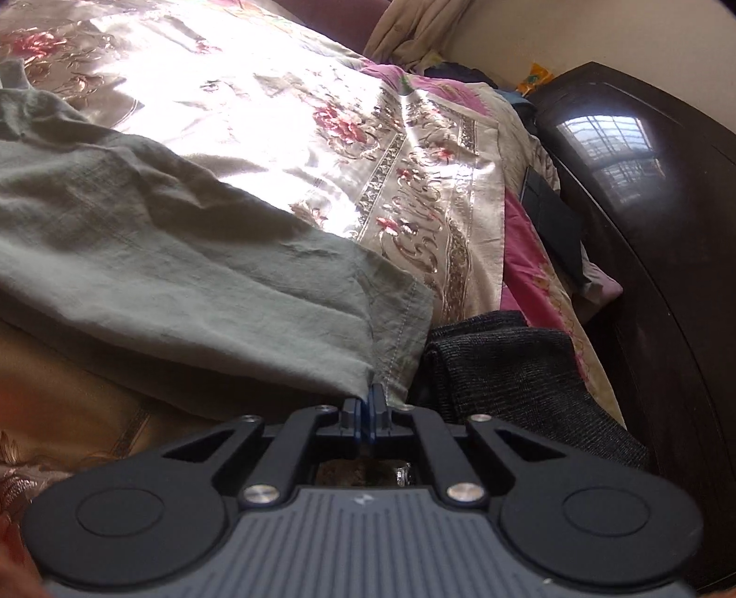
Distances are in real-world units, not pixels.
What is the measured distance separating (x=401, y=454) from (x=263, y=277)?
142 mm

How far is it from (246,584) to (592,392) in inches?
15.36

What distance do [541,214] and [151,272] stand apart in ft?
1.846

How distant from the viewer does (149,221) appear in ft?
0.613

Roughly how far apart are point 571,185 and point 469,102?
335 mm

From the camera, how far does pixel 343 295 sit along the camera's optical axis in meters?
0.211

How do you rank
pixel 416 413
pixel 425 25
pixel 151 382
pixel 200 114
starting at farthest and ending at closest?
pixel 425 25 > pixel 200 114 > pixel 151 382 > pixel 416 413

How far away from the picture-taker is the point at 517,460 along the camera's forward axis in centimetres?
6.2

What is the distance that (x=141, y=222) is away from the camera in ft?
0.602

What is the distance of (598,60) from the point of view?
36.01 inches

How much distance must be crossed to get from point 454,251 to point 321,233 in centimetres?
18.3

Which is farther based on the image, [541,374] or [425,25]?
[425,25]

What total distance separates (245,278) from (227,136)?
0.208 meters

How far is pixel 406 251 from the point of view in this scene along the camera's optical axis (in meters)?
0.313

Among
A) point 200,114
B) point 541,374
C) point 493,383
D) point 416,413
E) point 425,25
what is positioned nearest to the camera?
point 416,413

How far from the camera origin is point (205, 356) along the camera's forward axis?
4.86 inches

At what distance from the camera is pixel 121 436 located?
12.0 cm

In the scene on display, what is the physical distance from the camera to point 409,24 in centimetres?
157.3

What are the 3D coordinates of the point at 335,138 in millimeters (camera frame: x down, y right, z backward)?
(-221, -44, -441)

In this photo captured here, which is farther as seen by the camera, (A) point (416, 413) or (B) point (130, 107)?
(B) point (130, 107)

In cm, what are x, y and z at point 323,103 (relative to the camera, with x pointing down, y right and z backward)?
(-30.9, -6.8, -48.4)

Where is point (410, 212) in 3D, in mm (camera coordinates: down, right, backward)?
(-97, 47, -378)

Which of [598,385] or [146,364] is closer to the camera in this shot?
[146,364]
